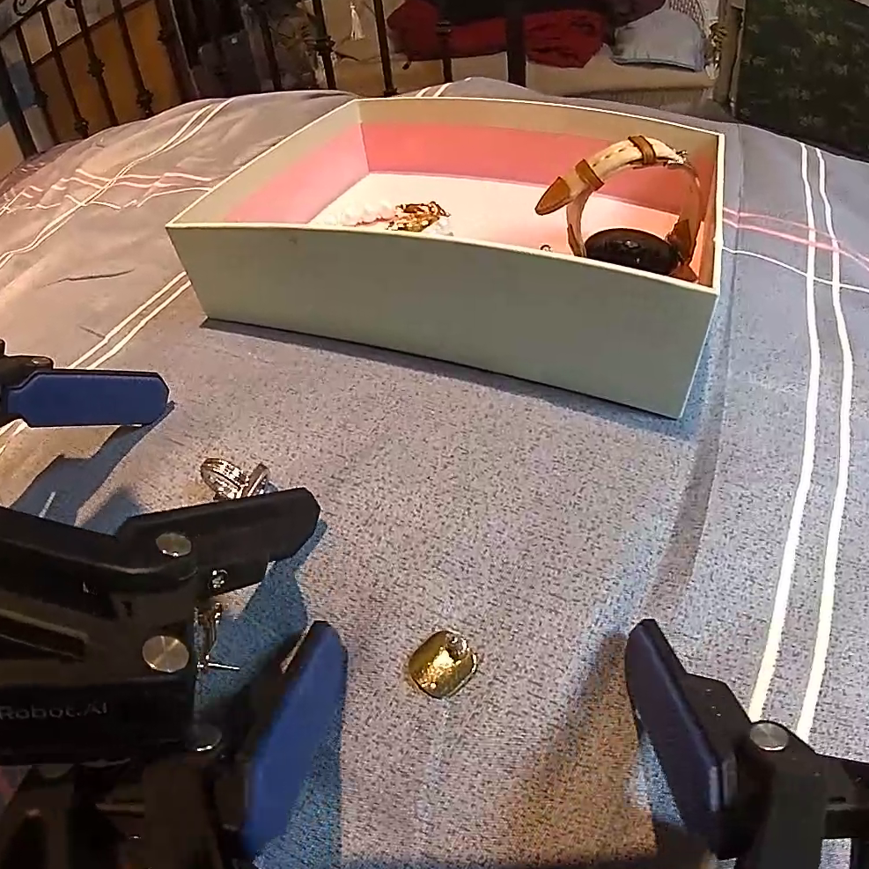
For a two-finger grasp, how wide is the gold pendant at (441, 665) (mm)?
15 millimetres
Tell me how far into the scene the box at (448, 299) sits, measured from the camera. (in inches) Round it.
I'd say 6 inches.
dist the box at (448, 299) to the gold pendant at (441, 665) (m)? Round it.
Roughly 0.10 metres.
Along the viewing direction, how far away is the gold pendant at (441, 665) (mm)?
The depth is 117 millimetres.
